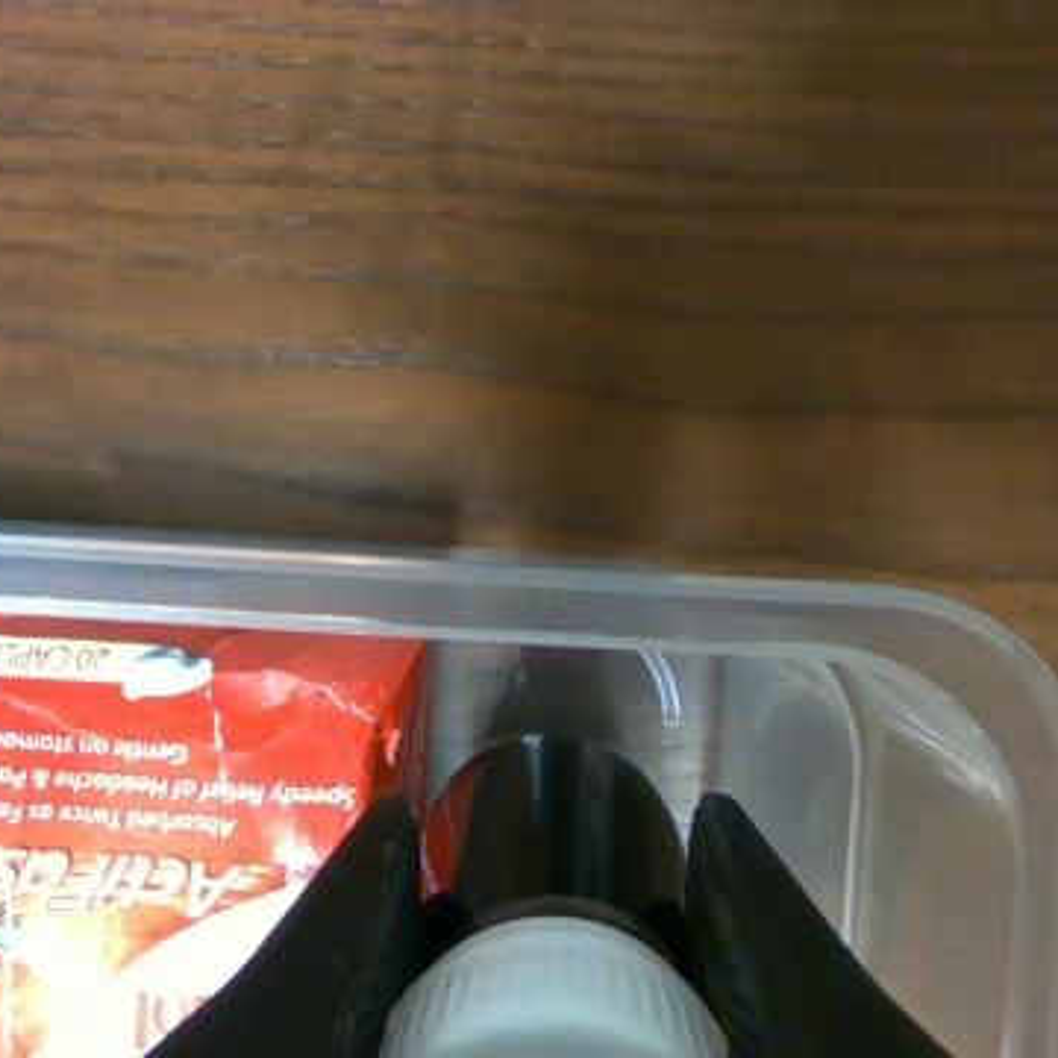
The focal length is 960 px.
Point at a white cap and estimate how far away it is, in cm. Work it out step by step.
Pixel: (551, 988)
Edge pixels: (409, 987), (692, 987)
Apparent size = 692 - 409 = 283 px
Actual size ≈ 2.1 cm
Distance from the camera = focal length · actual size / apparent size = 960 · 2.1 / 283 = 7.1 cm
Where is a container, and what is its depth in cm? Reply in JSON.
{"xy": [844, 703], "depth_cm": 17.7}
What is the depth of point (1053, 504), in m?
0.18
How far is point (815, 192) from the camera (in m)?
0.17
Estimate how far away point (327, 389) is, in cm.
17.1
